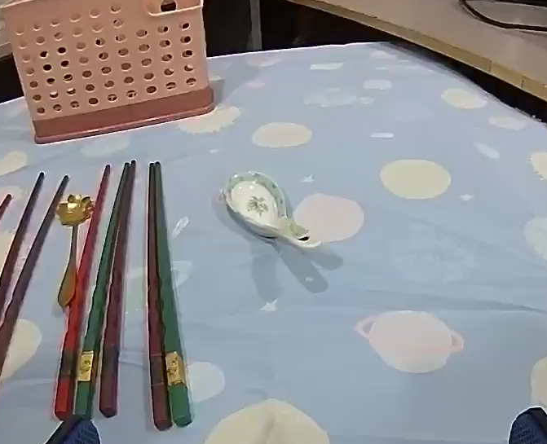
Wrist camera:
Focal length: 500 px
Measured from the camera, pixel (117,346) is 24.7 cm away.
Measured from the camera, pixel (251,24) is 86.3 cm away.
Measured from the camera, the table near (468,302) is 25.6 cm away.
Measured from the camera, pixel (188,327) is 25.8 cm away.
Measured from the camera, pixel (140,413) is 21.7 cm away.
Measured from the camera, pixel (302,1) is 73.6 cm away.
